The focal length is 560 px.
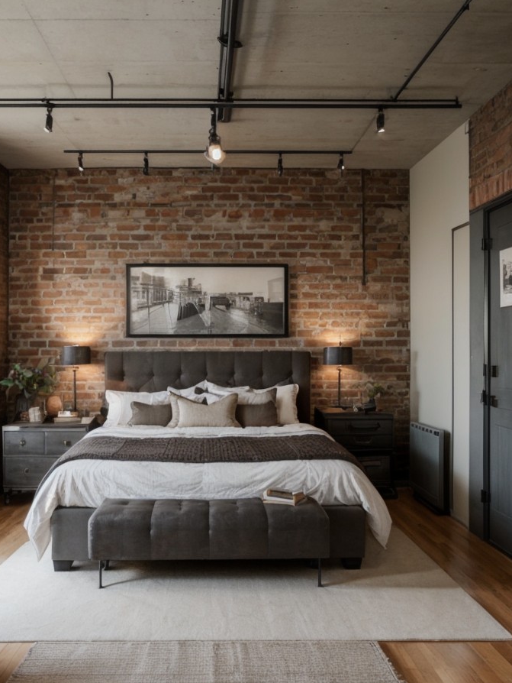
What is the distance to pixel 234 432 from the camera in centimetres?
494

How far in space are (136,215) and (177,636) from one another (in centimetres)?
452

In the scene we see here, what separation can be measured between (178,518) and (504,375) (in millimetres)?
2605

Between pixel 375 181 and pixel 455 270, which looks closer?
pixel 455 270

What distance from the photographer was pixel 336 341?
6.25 m

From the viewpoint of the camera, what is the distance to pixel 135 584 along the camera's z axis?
3.56 meters

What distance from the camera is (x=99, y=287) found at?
621cm

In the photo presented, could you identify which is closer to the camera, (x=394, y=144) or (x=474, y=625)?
(x=474, y=625)

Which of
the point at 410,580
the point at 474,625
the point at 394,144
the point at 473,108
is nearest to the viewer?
the point at 474,625

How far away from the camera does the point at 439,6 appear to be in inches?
125

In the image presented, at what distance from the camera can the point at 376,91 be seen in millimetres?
4331

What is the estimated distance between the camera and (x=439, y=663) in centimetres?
265

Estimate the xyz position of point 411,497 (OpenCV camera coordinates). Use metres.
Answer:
(1.61, 1.61, 5.74)

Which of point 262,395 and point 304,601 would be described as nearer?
point 304,601

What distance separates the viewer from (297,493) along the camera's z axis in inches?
145

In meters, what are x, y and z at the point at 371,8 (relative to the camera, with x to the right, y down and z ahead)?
(0.66, -1.90, 3.21)

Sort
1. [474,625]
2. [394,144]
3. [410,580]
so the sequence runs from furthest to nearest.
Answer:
[394,144] > [410,580] > [474,625]

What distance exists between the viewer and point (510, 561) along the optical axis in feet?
13.0

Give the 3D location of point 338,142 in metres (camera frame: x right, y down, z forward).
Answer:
(0.80, -1.94, 5.46)

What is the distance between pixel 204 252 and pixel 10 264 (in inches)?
83.7

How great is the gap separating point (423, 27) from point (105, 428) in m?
4.03

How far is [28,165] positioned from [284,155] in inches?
109

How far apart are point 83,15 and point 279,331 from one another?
363 centimetres
